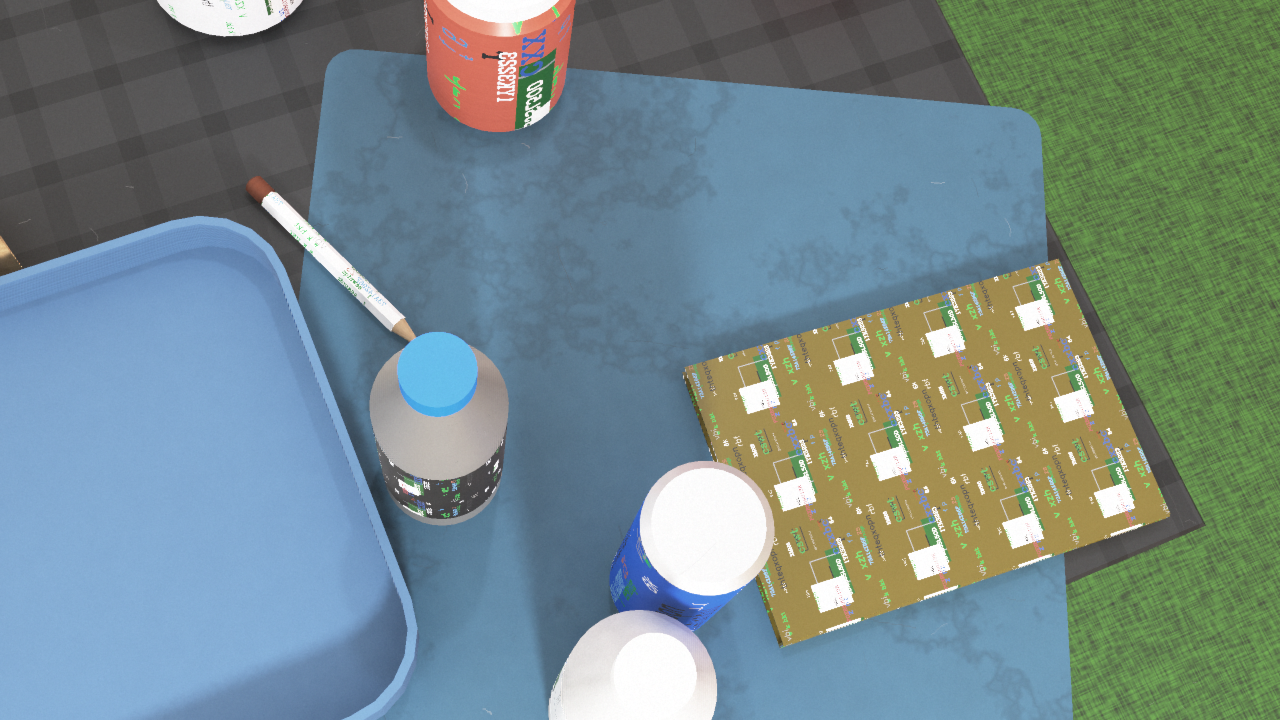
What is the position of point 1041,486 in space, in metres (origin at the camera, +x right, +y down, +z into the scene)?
(0.197, 0.062, 0.721)

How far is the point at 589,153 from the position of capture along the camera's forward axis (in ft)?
2.49

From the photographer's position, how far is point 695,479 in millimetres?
573

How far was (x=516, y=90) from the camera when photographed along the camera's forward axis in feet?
2.34

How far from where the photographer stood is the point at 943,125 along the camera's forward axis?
78.9 cm

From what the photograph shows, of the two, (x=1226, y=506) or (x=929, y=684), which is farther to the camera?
(x=1226, y=506)

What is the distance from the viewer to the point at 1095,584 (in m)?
1.49

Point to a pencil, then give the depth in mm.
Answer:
[329,257], 717 mm

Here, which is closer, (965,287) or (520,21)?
(520,21)

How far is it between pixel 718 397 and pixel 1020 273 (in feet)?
0.57

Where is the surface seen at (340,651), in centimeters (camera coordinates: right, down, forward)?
(-13.5, 13.2, 66.6)

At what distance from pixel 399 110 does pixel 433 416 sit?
0.25 m

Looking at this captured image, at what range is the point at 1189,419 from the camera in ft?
5.12

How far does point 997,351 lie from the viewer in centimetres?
74.1

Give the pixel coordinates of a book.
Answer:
(926,447)

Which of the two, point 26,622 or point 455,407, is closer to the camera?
point 455,407

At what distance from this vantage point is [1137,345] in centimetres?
158.0

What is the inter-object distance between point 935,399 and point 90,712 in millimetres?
419

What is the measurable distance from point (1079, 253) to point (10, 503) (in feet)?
4.02
